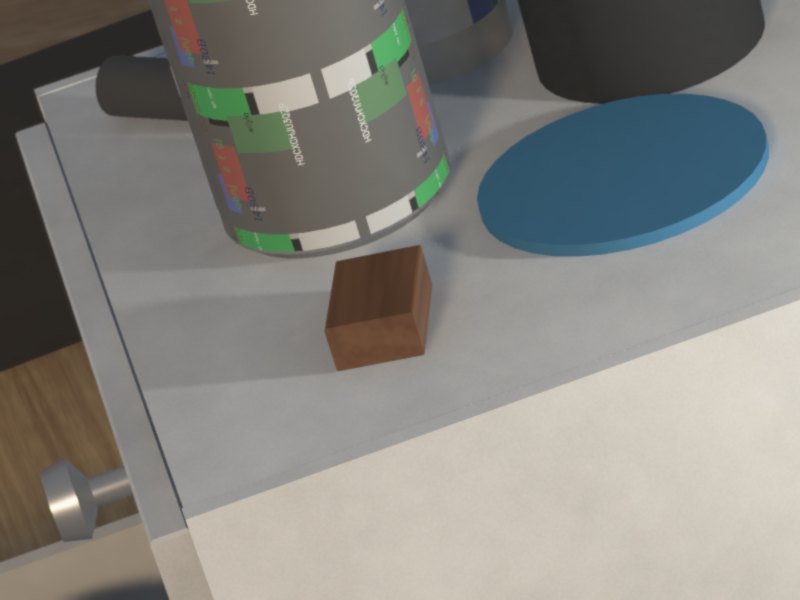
Is the point at [7, 581] less than 0.72 m from the camera? Return a boolean.
False
farther from camera: the coaster at [623, 175] than the point at [11, 594]? Return a boolean.
False
Can you see whether the point at [76, 545] or the point at [648, 163] is farther from the camera?
point at [76, 545]
